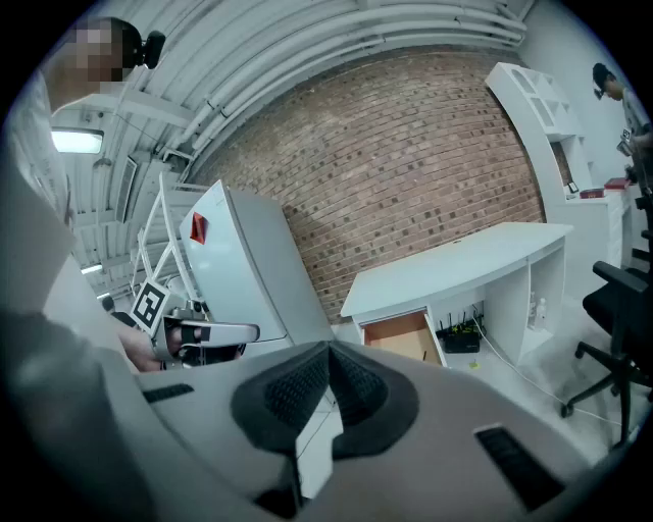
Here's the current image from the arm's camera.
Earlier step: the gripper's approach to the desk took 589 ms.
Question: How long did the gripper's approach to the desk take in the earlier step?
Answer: The approach took 589 ms.

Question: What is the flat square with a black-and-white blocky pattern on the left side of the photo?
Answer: It is a printed fiducial marker, the kind used for visual tracking.

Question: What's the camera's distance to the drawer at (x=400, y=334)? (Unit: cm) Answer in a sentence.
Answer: The range from the camera to the drawer at (x=400, y=334) is 65.1 centimeters.

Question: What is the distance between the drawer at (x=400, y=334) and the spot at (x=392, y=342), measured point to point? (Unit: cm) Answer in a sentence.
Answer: A straight line from the drawer at (x=400, y=334) to the spot at (x=392, y=342) would be 5.3 centimeters long.

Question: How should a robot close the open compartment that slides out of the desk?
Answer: Push its front gently and straight in.

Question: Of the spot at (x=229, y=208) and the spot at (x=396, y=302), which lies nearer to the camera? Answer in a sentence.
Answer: In the depth comparison of the spot at (x=229, y=208) and the spot at (x=396, y=302), the closer one is the spot at (x=396, y=302).

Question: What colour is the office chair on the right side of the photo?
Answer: The office chair is black.

